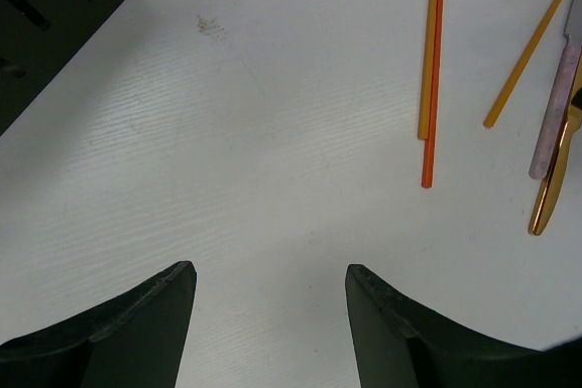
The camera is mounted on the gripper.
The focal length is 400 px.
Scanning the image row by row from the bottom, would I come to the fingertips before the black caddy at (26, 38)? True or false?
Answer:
True
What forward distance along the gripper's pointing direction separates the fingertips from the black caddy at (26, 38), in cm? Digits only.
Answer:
12.9
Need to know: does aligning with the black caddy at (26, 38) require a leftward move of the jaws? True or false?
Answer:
True
